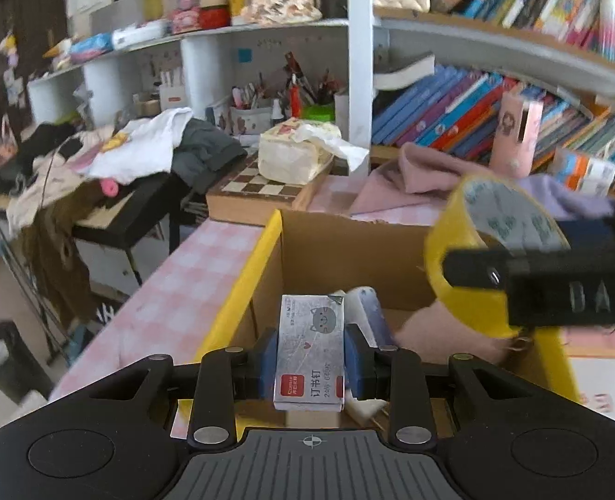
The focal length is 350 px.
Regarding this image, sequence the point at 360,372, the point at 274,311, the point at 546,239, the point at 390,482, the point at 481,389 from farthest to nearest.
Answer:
1. the point at 274,311
2. the point at 546,239
3. the point at 360,372
4. the point at 481,389
5. the point at 390,482

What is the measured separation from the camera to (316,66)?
805 mm

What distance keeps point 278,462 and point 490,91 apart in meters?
0.707

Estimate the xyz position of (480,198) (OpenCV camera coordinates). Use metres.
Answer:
(0.108, -0.032, 0.196)

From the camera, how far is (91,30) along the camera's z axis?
85.9 cm

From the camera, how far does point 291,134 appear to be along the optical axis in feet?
1.596

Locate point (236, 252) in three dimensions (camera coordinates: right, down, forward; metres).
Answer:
(-0.099, 0.004, 0.475)

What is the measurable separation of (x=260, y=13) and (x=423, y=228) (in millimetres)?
494

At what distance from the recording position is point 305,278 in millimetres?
369

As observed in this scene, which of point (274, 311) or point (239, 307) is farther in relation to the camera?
point (274, 311)

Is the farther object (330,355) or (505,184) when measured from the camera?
(505,184)

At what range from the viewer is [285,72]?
825 millimetres

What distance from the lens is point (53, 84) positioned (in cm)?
91.9

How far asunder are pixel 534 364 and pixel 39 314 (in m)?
1.240

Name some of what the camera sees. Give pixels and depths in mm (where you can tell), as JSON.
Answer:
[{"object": "chessboard box", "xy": [262, 189], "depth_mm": 520}, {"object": "small grey staple box", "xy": [311, 342], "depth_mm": 134}, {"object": "open yellow cardboard box", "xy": [246, 282], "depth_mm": 254}, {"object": "black bin", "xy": [3, 356]}, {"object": "pink checked table", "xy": [173, 287], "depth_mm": 418}]

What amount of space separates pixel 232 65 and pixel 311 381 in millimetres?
957

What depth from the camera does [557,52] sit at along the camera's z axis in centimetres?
46.9

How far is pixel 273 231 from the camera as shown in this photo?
0.315 m
